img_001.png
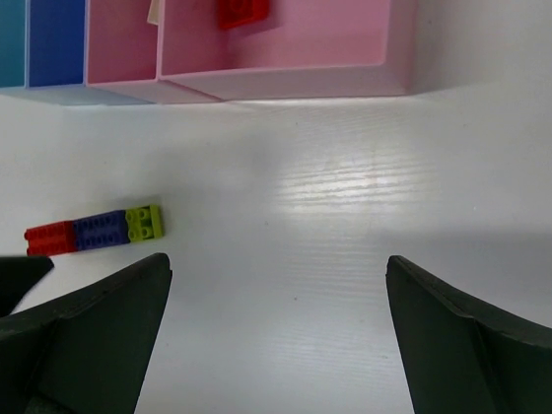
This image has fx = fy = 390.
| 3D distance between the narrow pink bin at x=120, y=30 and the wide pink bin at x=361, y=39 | 187 mm |
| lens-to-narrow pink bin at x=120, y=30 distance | 308 mm |
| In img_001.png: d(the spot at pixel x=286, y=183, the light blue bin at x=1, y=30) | 300 mm |
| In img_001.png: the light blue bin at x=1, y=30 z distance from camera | 360 mm |
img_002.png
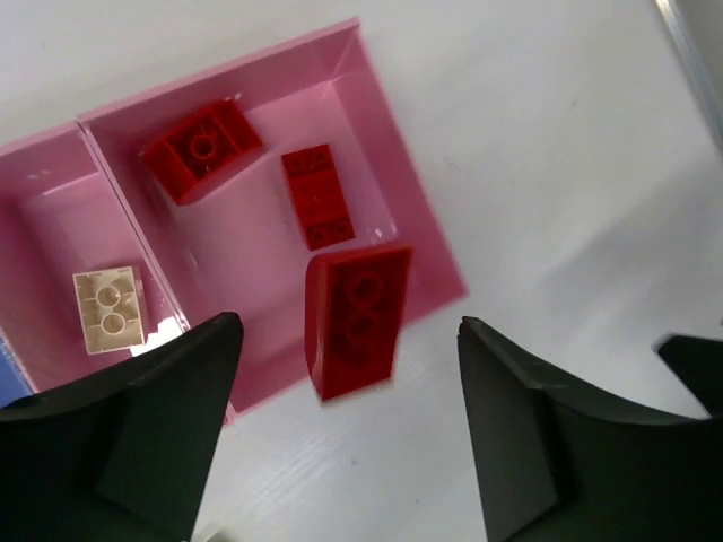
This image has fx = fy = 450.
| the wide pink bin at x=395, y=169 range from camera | 272 mm |
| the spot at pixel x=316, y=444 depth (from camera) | 316 mm |
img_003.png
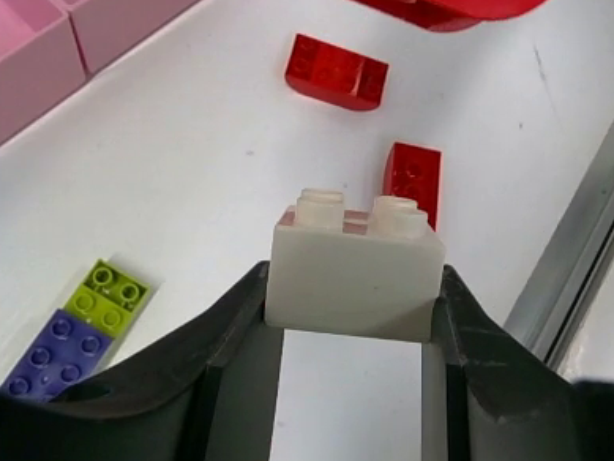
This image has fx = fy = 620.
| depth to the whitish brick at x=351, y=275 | 121 mm |
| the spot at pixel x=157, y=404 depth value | 70 mm |
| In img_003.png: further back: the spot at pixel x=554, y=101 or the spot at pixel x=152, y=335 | The spot at pixel x=554, y=101 |
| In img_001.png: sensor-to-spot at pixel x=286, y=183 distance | 294 mm |
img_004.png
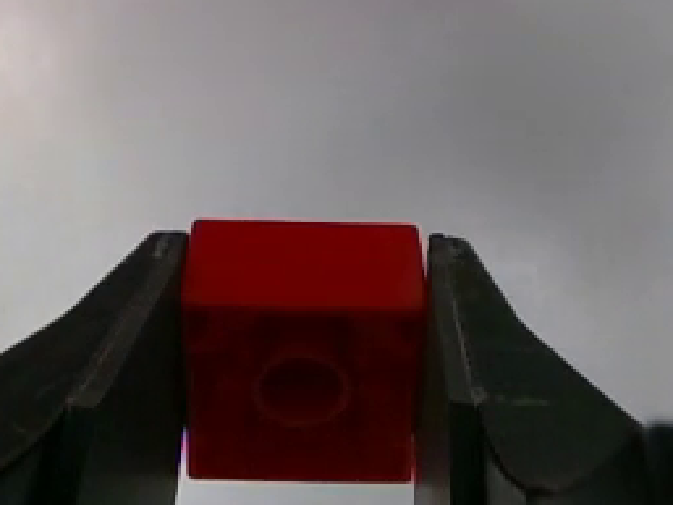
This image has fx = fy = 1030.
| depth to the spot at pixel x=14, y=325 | 302 mm |
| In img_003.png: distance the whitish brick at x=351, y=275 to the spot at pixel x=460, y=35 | 365 mm |
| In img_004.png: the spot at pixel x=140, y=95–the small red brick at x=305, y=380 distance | 180 mm |
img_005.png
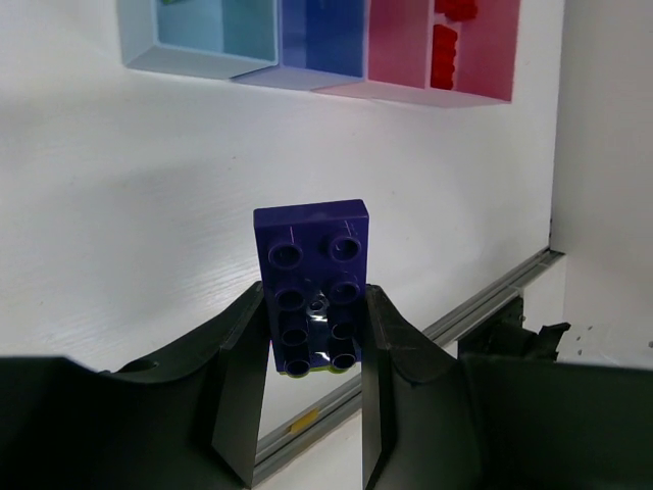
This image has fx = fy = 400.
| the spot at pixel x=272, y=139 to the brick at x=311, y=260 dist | 243 mm |
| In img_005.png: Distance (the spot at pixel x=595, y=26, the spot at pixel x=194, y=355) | 826 mm |
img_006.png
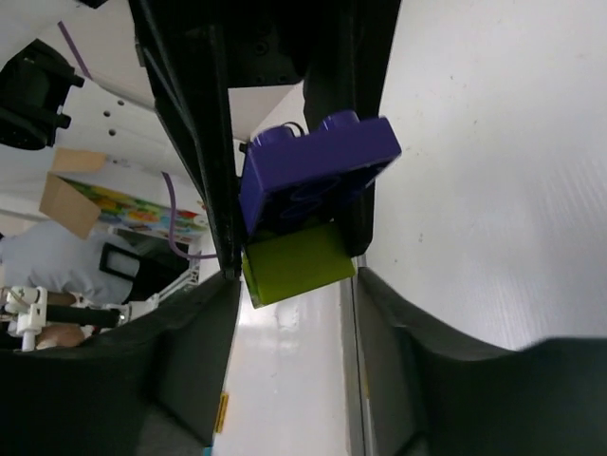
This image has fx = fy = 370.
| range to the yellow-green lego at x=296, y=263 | 115 mm |
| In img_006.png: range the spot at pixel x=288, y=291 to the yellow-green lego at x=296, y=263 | 9 mm |
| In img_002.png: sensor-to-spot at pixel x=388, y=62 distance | 313 mm |
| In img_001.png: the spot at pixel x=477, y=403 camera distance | 74 mm |
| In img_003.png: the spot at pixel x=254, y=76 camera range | 400 mm |
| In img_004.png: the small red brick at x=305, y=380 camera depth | 131 mm |
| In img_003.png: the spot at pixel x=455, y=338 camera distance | 96 mm |
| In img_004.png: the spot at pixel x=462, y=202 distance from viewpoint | 321 mm |
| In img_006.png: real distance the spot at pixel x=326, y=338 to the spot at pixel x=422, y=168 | 239 mm |
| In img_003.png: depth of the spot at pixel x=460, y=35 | 438 mm |
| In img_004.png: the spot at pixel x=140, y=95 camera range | 293 mm |
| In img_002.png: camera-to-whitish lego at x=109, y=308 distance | 259 mm |
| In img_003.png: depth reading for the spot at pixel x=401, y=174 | 382 mm |
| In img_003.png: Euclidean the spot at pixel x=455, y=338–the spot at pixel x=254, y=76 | 330 mm |
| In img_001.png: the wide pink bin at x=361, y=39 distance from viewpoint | 259 mm |
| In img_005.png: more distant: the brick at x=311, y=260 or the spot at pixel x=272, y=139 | The spot at pixel x=272, y=139 |
